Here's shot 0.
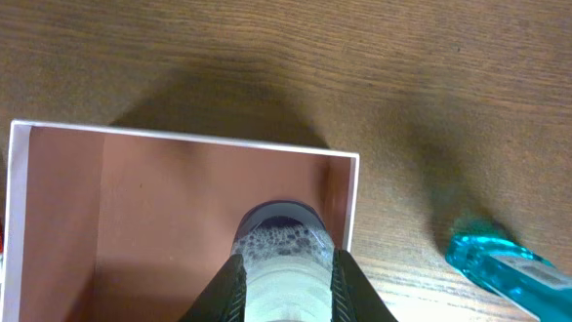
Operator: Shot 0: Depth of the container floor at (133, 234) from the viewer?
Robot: 0.27 m
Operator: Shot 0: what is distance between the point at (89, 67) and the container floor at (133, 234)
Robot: 0.15 m
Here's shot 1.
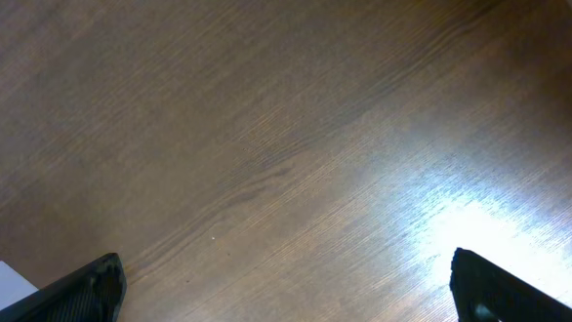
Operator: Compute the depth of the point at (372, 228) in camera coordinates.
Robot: 0.40 m
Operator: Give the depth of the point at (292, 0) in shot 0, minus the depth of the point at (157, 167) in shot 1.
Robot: -0.12 m
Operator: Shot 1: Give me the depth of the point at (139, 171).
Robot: 0.38 m
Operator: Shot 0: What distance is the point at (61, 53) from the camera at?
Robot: 0.26 m
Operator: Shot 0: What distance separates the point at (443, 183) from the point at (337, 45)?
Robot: 0.15 m
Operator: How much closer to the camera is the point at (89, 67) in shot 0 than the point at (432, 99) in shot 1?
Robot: 0.12 m
